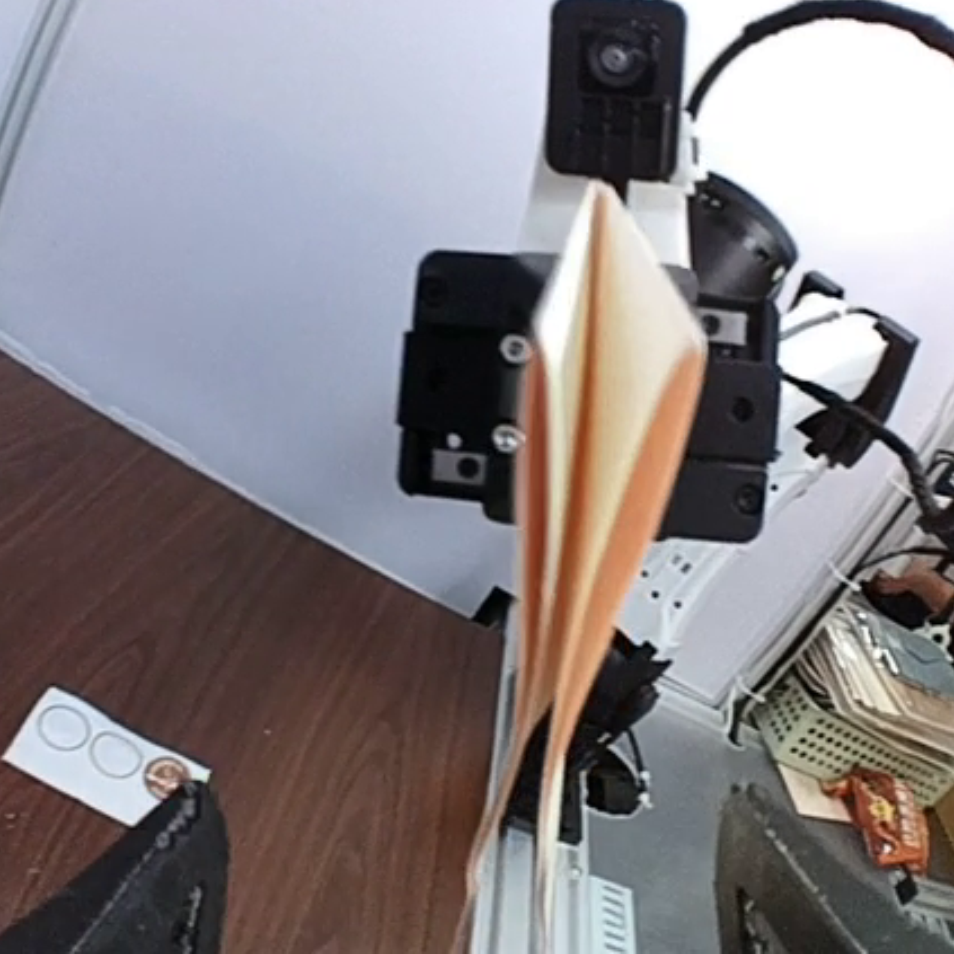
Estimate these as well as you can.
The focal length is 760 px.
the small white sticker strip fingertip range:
39.7 cm
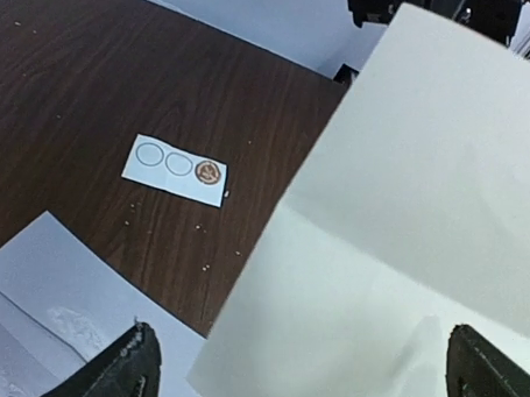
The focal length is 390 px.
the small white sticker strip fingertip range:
37.1 cm
